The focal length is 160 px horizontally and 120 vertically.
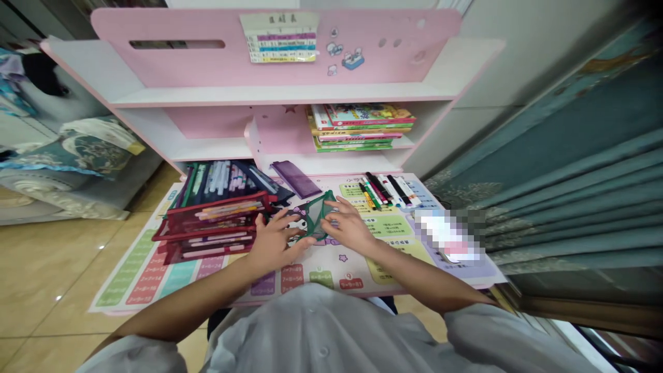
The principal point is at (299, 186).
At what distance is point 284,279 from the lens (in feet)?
1.087

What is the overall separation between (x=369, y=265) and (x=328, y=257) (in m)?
0.088

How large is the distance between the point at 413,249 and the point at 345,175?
0.324 meters

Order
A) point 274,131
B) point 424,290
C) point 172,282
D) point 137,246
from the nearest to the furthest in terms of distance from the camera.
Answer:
point 424,290 → point 172,282 → point 137,246 → point 274,131

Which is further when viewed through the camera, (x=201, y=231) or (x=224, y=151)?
(x=224, y=151)

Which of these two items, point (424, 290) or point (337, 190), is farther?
point (337, 190)

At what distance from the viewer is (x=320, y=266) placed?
1.148 ft

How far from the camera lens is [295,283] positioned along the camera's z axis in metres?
0.326

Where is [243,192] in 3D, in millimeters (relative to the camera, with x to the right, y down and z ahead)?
(-158, 23, 454)

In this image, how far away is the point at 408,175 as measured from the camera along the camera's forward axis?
550mm

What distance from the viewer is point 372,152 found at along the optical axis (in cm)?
62.6

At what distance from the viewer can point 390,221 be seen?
1.417 feet

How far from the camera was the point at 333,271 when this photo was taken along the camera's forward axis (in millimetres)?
342

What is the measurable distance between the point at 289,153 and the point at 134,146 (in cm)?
112.7

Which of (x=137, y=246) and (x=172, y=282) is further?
(x=137, y=246)

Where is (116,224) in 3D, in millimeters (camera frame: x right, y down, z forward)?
(-1271, 351, 1114)

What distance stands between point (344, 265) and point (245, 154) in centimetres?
46.7

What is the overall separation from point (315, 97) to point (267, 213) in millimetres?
413

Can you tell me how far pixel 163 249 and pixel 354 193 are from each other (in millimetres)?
526

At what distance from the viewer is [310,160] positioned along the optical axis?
60.1 cm

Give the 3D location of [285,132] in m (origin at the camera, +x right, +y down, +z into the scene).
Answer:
(-0.049, -0.248, 0.553)

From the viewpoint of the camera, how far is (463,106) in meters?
0.739

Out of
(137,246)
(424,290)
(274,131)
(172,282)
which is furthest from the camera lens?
(274,131)
